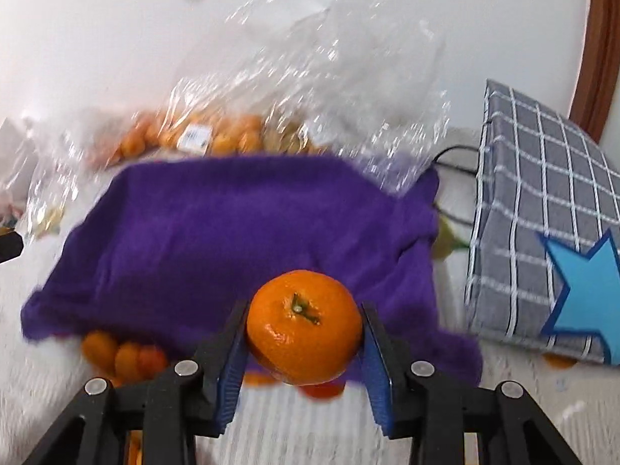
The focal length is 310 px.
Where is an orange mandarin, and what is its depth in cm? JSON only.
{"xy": [304, 325], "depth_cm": 10.1}
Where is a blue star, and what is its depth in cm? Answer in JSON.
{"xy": [569, 252], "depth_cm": 21.3}
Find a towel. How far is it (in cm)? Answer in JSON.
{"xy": [248, 232], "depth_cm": 28.7}
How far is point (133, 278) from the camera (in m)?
0.256
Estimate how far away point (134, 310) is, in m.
0.231
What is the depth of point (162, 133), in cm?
42.2
